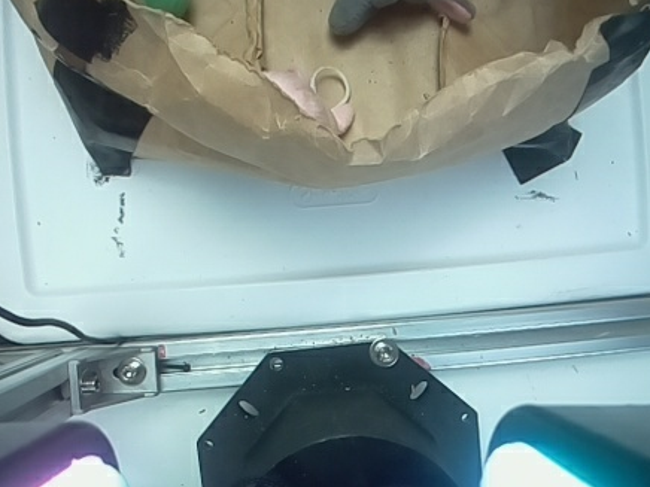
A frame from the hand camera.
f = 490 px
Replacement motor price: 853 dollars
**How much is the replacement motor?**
853 dollars

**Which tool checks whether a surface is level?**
A spirit level

**Report the depth value at pixel (532, 104). (in inches) Leave out the unit.**
6.9

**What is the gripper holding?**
Nothing that can be seen

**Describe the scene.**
A brown paper container, patched with black tape, sits on a pale plastic surface with a few small objects inside, including a pink one and a grey one. Below it, a metal rail runs across the view. A black mounted part is at the bottom centre, with brightly lit shapes in both lower corners.

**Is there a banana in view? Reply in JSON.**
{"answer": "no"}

**Is pixel (620, 29) set back farther from the camera than the white tray at (327, 237)? True or false?**
false

